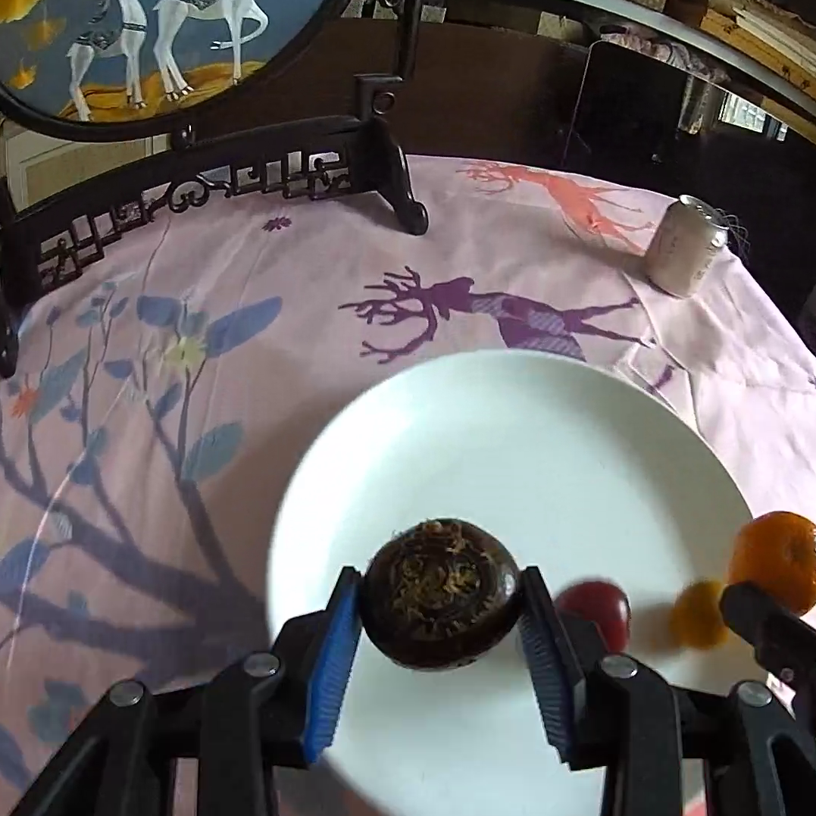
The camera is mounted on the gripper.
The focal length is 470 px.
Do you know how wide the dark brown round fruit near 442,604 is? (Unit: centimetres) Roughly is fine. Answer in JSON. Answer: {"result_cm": 4}
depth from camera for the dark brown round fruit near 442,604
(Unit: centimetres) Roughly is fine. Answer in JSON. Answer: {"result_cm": 11}
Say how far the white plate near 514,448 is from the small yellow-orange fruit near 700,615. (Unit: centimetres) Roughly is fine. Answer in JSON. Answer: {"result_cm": 13}
